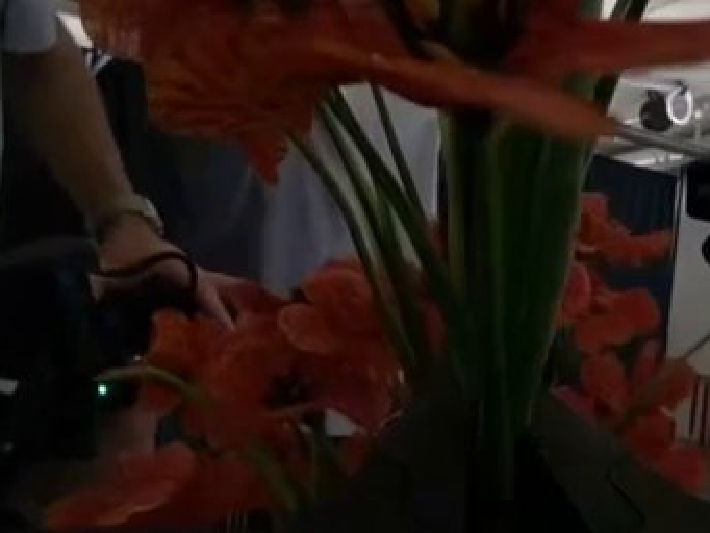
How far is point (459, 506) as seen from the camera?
62mm

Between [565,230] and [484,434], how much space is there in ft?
0.092

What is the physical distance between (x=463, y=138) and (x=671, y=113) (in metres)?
4.892

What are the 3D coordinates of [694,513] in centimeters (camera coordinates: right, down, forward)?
(3.1, 2.3, 6.0)

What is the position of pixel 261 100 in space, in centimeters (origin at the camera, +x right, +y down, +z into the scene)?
(-1.2, -2.2, 9.5)

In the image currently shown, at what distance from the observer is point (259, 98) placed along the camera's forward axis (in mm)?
94

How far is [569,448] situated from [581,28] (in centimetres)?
4.9

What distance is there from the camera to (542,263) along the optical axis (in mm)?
85

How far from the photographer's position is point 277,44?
89 millimetres

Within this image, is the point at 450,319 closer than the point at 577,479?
No

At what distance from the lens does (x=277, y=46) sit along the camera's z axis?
89mm

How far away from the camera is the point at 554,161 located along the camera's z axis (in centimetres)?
8.4

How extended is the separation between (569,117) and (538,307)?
0.078 feet

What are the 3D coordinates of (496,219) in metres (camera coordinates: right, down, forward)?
(0.018, -0.006, 0.085)

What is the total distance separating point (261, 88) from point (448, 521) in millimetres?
60

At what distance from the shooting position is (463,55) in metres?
0.083

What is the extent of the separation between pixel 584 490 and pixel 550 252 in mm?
31

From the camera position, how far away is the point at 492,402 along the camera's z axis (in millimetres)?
86

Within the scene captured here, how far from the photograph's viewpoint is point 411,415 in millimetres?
84
